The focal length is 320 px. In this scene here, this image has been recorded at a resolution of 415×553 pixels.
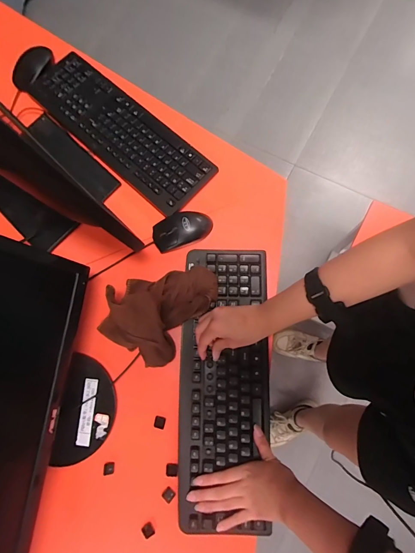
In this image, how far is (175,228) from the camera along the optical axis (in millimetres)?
560

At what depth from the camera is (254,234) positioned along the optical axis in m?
0.588

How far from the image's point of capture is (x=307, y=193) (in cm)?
144.8

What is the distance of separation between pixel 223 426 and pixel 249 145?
1.342m

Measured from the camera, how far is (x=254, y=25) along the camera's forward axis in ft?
5.556

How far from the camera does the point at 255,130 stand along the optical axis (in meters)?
1.531

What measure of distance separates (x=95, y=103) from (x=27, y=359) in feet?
1.963

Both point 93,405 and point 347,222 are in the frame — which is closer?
point 93,405

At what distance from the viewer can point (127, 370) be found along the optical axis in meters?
0.547

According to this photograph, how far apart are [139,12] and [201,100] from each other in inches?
31.41

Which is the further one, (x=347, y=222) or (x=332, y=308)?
(x=347, y=222)

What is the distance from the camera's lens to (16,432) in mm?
679

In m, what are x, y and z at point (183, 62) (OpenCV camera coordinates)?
(-0.125, -1.100, 1.622)

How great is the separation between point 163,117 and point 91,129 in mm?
147

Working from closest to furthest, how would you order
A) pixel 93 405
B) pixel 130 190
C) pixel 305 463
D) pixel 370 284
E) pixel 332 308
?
1. pixel 370 284
2. pixel 332 308
3. pixel 93 405
4. pixel 130 190
5. pixel 305 463

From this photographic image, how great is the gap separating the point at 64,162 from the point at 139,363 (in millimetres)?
430

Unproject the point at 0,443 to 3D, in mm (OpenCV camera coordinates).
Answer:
(-427, 345, 649)

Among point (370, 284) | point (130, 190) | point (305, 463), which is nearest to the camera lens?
point (370, 284)

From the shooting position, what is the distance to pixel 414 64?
164.9 centimetres

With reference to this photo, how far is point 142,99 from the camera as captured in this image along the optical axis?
25.92 inches

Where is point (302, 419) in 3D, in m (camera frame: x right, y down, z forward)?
(0.327, 0.490, 1.081)

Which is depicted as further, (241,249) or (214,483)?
(241,249)

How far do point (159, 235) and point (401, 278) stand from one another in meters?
0.387
